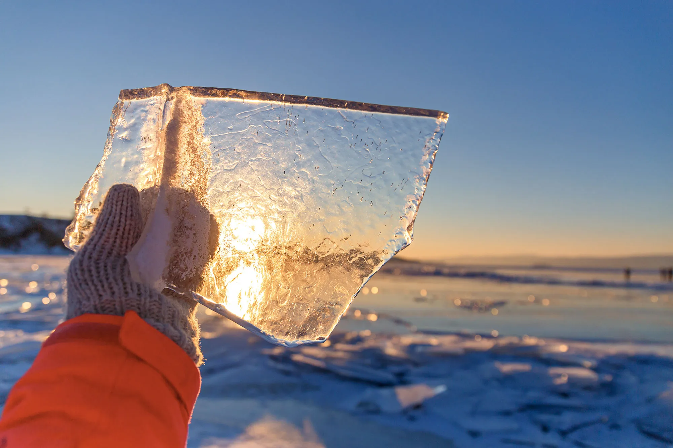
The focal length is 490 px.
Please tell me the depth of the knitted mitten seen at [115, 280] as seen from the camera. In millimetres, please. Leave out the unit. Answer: 360
